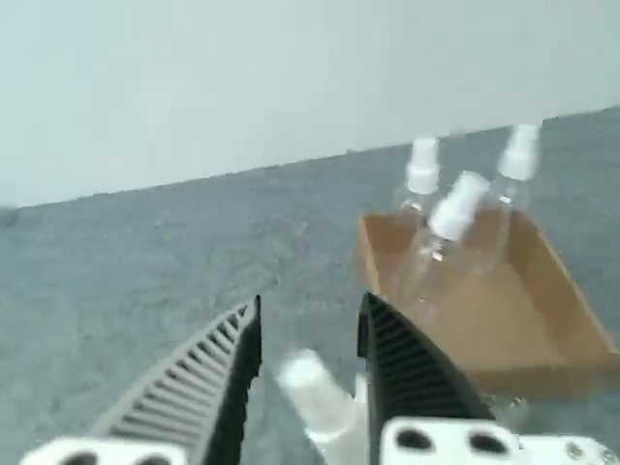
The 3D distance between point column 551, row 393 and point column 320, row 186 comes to 328 millimeters.
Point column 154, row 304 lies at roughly 414 millimeters from the camera.
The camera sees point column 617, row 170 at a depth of 566 millimeters.
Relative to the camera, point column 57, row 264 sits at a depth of 450 millimeters.
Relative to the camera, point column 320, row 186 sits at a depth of 547 millimeters.
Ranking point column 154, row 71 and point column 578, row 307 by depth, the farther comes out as point column 154, row 71.
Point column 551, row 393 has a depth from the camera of 338 millimeters.
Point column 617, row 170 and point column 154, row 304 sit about 585 millimeters from each other.
